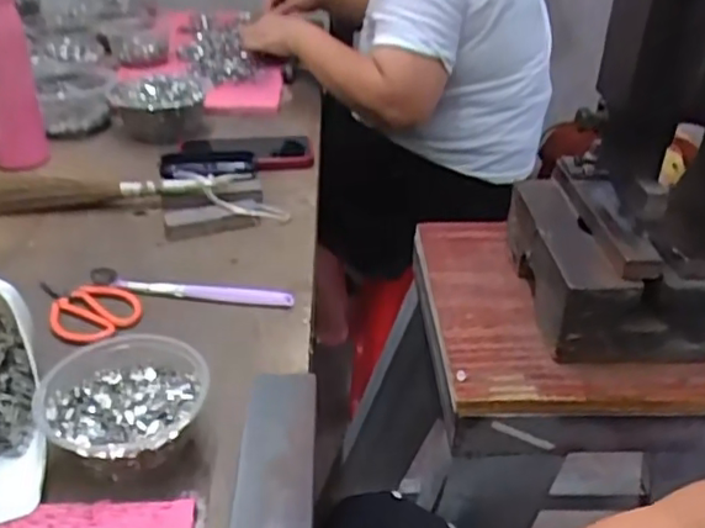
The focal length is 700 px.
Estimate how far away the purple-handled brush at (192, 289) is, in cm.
61.3
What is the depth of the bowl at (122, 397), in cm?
45.5
